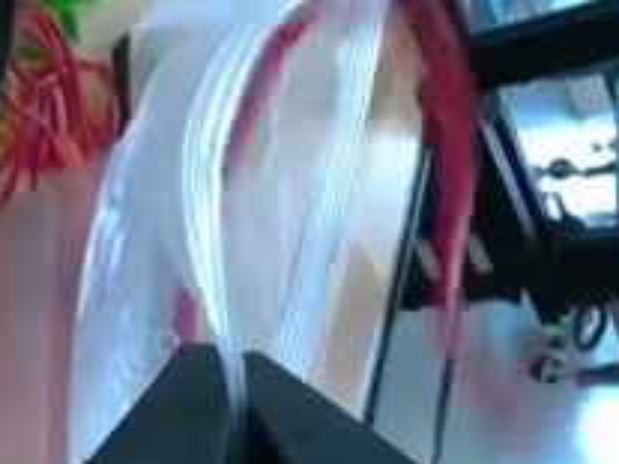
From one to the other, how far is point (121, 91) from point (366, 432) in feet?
1.003

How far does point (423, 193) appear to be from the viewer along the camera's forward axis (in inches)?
27.70

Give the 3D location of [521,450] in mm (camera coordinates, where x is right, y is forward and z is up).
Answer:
(721, 3551, -763)

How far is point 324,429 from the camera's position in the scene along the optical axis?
84 mm

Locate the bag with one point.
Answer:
(303, 109)

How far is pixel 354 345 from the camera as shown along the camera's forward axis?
55.2cm

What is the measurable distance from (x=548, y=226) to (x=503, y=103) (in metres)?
0.146

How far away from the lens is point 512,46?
72.4 cm

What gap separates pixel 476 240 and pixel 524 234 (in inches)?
1.54

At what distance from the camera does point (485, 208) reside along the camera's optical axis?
83.2 cm

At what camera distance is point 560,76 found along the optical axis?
2.371 ft

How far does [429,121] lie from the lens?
727mm

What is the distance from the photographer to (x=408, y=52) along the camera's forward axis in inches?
28.03

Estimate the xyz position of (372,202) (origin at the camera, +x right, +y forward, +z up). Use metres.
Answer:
(0.036, 0.608, 0.018)

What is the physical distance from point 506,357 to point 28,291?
341.0 centimetres
